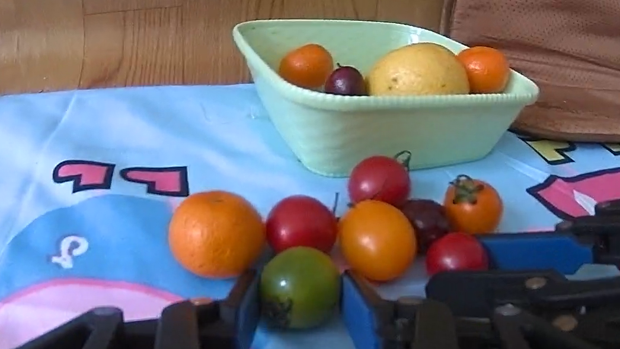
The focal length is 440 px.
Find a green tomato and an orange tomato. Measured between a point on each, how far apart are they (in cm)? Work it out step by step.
Green tomato: pixel (300, 285), depth ≈ 13.9 cm
Orange tomato: pixel (376, 235), depth ≈ 17.2 cm
Difference in the image plane ≈ 3.2 cm
Depth difference = 17.2 - 13.9 = 3.3 cm
Distance = √(difference in the image plane² + depth difference²) = √(3.2² + 3.3²) = 4.6 cm
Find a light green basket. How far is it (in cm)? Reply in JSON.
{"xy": [330, 133], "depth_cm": 21.9}
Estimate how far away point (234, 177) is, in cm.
23.5
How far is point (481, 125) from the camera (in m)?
0.243
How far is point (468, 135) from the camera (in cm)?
24.6
